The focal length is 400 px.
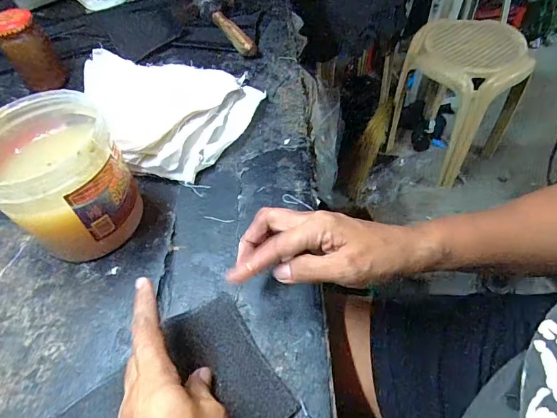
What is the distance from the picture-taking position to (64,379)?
0.334 metres

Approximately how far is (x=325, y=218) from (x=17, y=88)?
567 millimetres

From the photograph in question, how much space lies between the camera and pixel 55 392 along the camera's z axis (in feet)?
1.078

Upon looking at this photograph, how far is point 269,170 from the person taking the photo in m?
0.456

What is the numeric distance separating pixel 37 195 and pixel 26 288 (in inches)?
5.14

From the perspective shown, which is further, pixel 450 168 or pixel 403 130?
pixel 403 130

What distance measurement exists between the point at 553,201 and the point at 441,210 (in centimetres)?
109.2

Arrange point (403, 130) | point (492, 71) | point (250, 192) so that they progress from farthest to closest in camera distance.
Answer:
1. point (403, 130)
2. point (492, 71)
3. point (250, 192)

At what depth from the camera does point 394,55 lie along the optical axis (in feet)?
5.161

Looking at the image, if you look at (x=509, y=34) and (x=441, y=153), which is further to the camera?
(x=441, y=153)

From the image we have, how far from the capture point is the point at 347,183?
136.2cm

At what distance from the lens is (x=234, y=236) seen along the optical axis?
15.93 inches

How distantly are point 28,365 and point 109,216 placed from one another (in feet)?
0.462

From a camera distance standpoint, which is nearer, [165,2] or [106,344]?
[106,344]

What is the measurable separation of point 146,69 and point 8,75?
257 millimetres

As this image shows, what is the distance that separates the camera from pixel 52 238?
0.364 meters

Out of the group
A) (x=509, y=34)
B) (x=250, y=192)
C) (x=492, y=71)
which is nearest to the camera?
(x=250, y=192)

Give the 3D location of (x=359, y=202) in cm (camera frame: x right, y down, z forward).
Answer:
(27.7, -2.5, 136.4)

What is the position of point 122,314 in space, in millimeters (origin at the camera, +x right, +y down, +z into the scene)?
(-142, 95, 365)

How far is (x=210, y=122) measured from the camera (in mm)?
473

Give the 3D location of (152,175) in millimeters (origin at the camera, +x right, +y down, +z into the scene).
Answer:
(-145, -39, 451)

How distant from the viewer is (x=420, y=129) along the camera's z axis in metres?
1.533

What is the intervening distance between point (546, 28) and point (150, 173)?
79.48 inches
